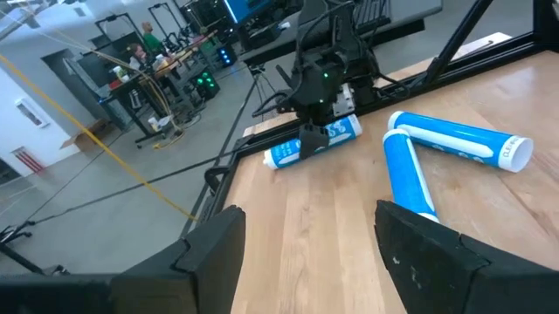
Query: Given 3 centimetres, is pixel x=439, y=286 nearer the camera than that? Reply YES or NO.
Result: NO
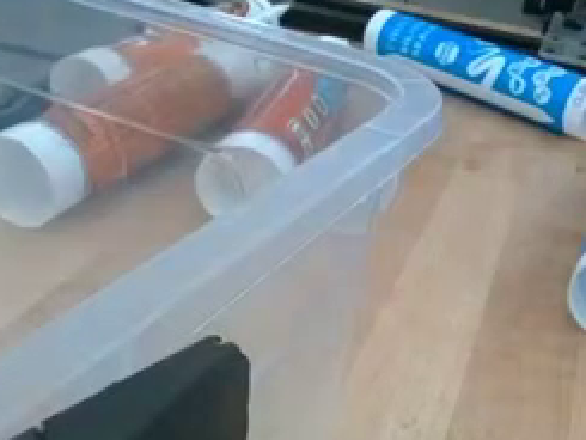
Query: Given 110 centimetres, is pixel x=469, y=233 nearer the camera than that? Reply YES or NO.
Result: YES
